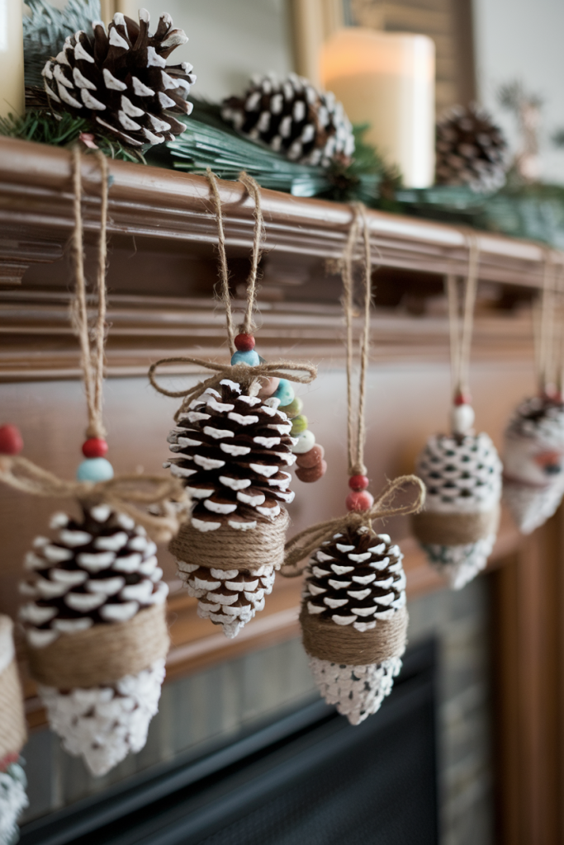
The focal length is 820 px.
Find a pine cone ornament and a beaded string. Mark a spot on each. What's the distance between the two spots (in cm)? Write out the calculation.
Pine cone ornament: pixel (96, 632), depth: about 30.5 cm
Beaded string: pixel (83, 328), depth: about 32.7 cm
Difference in the image plane: about 11.6 cm
Depth difference = 32.7 - 30.5 = 2.2 cm
Straight-line distance = sqrt(difference in the image plane^2 + depth difference^2) = sqrt(11.6^2 + 2.2^2) = 11.8 cm
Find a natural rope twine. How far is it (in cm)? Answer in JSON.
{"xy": [466, 319], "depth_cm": 53.2}
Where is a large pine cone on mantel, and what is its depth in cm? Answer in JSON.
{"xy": [124, 79], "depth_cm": 34.8}
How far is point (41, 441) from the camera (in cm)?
41.5
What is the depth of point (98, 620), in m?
0.308
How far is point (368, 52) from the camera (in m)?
0.558
